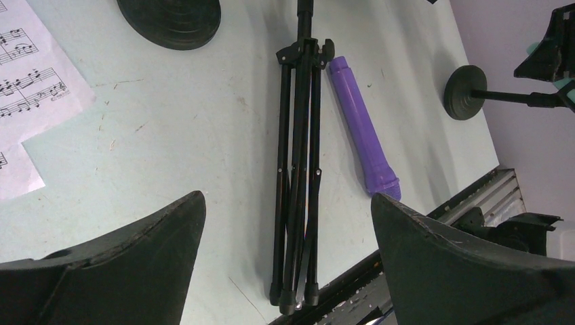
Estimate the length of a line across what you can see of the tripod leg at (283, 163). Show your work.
Real span ~ 29.7 cm
Edge pixels: (276, 305), (288, 65)
Apparent span = sqrt((288 - 276)**2 + (305 - 65)**2) = 240 px
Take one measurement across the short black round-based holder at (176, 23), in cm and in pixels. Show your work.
Real span ~ 9.6 cm
Edge pixels: (130, 25), (219, 25)
Apparent span = 219 - 130 = 89 px
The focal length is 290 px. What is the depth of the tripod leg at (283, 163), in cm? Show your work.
Distance from the camera = focal length * real span / apparent span = 290 * 29.7 / 240 = 35.9 cm
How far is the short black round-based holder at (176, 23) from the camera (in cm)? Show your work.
Distance from the camera = focal length * real span / apparent span = 290 * 9.6 / 89 = 31.3 cm
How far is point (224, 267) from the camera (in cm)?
32.6
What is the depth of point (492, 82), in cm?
69.7
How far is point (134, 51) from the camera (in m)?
0.307
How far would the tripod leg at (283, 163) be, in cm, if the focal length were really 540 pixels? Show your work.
Distance from the camera = focal length * real span / apparent span = 540 * 29.7 / 240 = 66.8 cm
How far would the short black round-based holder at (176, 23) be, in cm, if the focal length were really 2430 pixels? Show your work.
Distance from the camera = focal length * real span / apparent span = 2430 * 9.6 / 89 = 262.1 cm
